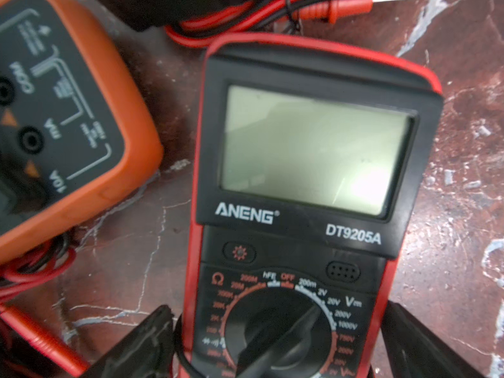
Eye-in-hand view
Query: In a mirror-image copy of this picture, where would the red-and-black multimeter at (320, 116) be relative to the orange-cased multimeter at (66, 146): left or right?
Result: left
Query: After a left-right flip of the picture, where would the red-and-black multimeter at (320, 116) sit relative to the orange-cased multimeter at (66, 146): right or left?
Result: left
